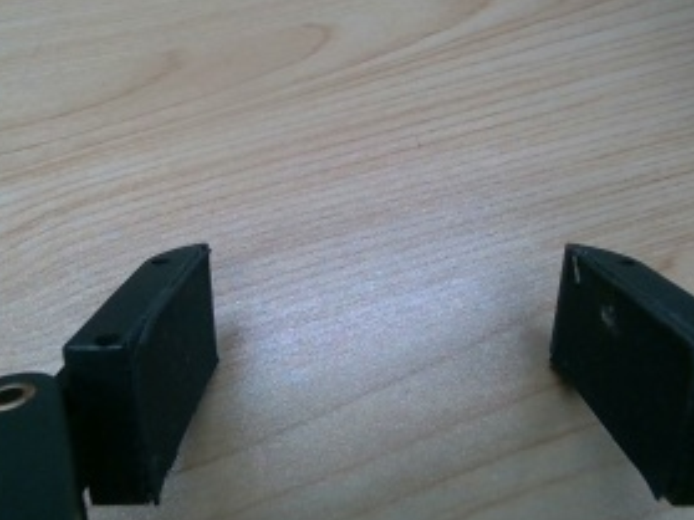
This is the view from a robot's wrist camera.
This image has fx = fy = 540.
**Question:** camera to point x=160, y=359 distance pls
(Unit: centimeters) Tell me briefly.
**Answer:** The range from the camera to point x=160, y=359 is 7.0 cm.

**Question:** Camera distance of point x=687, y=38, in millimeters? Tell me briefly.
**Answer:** The depth of point x=687, y=38 is 154 mm.

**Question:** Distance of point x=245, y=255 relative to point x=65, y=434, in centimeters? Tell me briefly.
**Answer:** Point x=65, y=434 and point x=245, y=255 are 6.4 cm apart.

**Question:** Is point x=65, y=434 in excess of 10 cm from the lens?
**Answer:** no

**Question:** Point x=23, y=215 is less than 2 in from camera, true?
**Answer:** no

